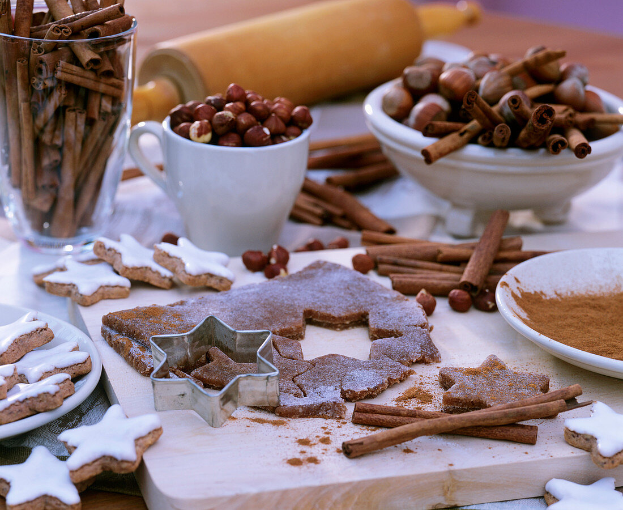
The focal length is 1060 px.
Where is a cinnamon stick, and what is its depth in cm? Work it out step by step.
Location: (450, 426)
Opposite edges: (342, 447), (564, 404)
Size in the image = √((564 − 342)² + (447 − 404)²) = 226 px
Actual size ≈ 7.7 cm
Distance = focal length × actual size ÷ size in the image = 1060 × 7.7 ÷ 226 = 36.1 cm
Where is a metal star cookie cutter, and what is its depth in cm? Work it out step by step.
Location: (233, 389)
Opposite edges: (153, 370), (278, 370)
Size in the image = 278 − 153 = 125 px
Actual size ≈ 4.4 cm
Distance = focal length × actual size ÷ size in the image = 1060 × 4.4 ÷ 125 = 37.3 cm
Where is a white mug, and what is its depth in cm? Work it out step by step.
Location: (226, 186)
Opposite edges: (131, 155), (291, 206)
Size in the image = √((291 − 131)² + (206 − 155)²) = 168 px
Actual size ≈ 7.7 cm
Distance = focal length × actual size ÷ size in the image = 1060 × 7.7 ÷ 168 = 48.6 cm
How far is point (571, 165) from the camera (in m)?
0.486
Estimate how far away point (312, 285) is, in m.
0.453
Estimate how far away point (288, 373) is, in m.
0.394
